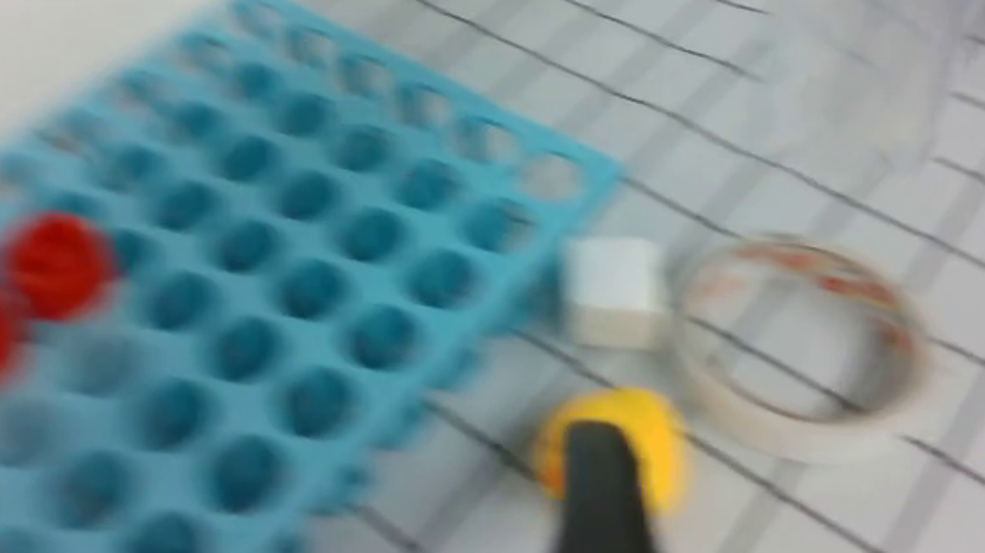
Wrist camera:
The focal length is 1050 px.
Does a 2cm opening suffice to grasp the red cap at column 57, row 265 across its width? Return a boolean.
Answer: False
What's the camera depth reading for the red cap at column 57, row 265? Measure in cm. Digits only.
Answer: 38.1
